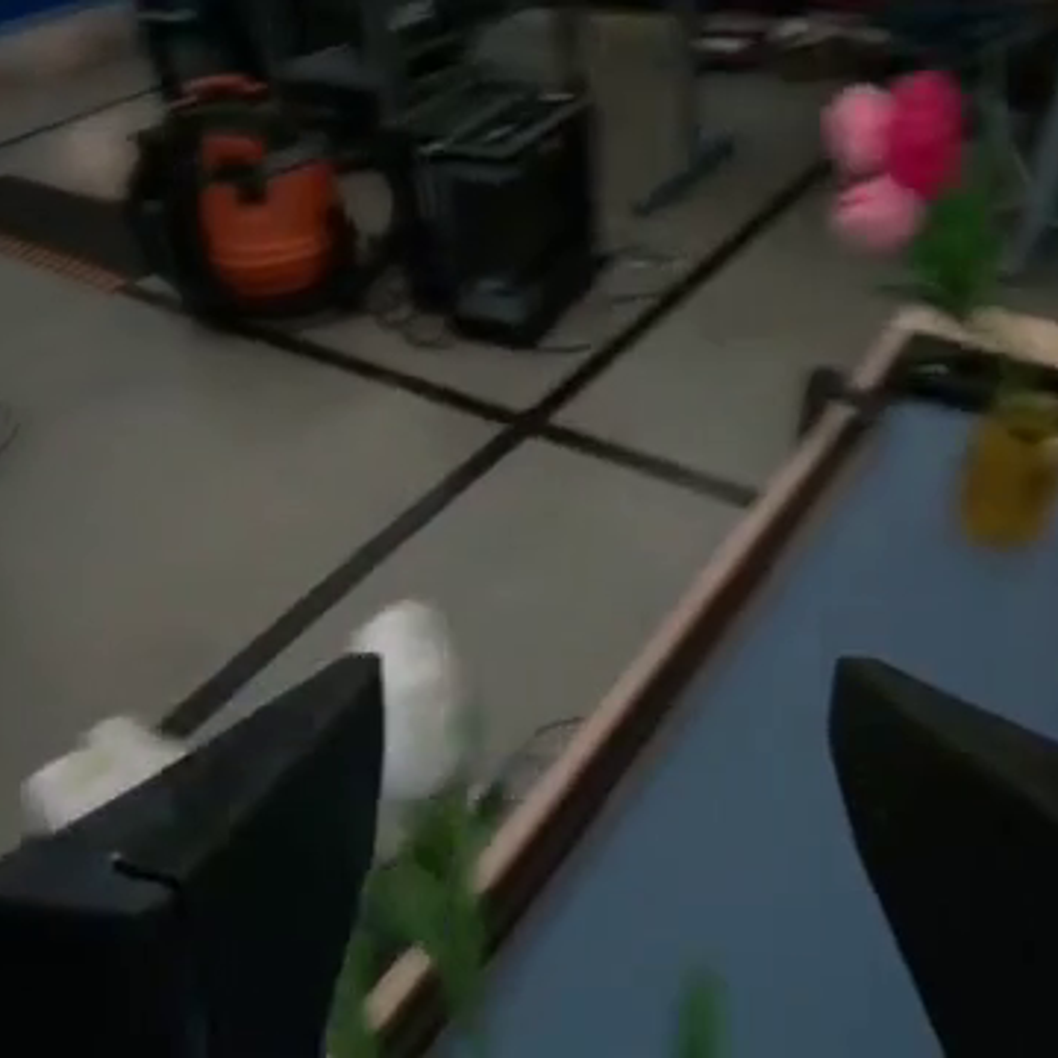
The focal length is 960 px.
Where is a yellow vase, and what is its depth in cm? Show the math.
Pixel: (1024, 445)
Opposite edges: (999, 546), (1037, 392)
Size in the image = √((1037 − 999)² + (546 − 392)²) = 159 px
True size ≈ 11.5 cm
Distance = focal length × true size ÷ size in the image = 960 × 11.5 ÷ 159 = 69.4 cm
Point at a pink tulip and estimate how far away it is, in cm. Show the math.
Pixel: (880, 210)
Opposite edges: (840, 194), (914, 231)
Size in the image = √((914 − 840)² + (231 − 194)²) = 83 px
True size ≈ 4.6 cm
Distance = focal length × true size ÷ size in the image = 960 × 4.6 ÷ 83 = 53.2 cm
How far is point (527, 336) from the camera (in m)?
2.72
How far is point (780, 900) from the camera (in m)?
0.50
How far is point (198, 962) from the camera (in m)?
0.06
